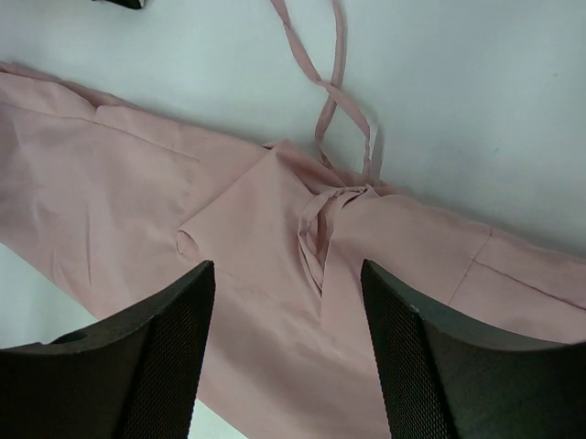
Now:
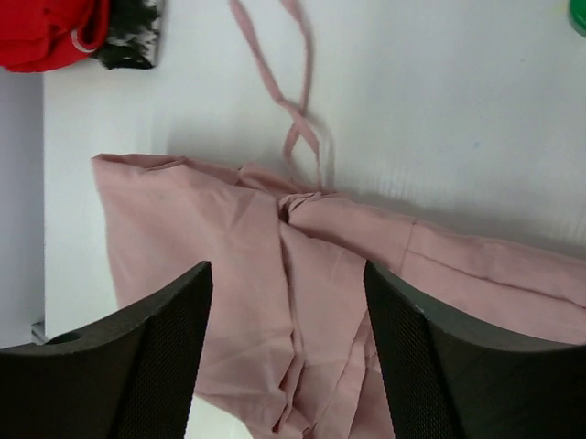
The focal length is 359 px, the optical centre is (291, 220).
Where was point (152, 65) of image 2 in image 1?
[141, 5]
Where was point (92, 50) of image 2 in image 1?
out of view
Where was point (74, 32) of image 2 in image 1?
out of view
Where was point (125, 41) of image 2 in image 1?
out of view
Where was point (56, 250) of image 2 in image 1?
out of view
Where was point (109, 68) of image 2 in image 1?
out of view
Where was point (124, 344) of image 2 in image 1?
on the gripper
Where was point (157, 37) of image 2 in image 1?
out of view
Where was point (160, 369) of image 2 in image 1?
on the gripper
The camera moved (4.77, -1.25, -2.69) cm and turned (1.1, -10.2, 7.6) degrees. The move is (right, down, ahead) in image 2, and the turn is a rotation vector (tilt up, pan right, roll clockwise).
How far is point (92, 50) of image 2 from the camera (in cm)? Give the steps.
In image 1: out of view, so can't triangulate
Estimated depth: about 40.3 cm
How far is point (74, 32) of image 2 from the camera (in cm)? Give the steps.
In image 1: out of view, so can't triangulate
Estimated depth: about 38.6 cm
